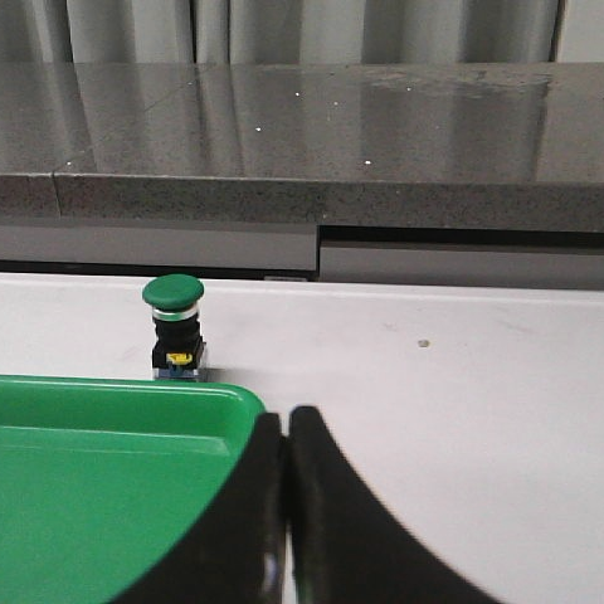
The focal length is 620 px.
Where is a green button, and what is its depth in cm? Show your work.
Location: (173, 292)
Edges: (142, 292), (203, 292)
Span in the image = 203 - 142 = 61 px
Real span: about 3.7 cm
Distance = focal length * real span / span in the image = 620 * 3.7 / 61 = 37.6 cm
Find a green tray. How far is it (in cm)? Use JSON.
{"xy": [35, 490], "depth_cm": 34.2}
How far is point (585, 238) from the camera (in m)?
0.522
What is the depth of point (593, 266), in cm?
52.6
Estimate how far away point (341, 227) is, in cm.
56.2
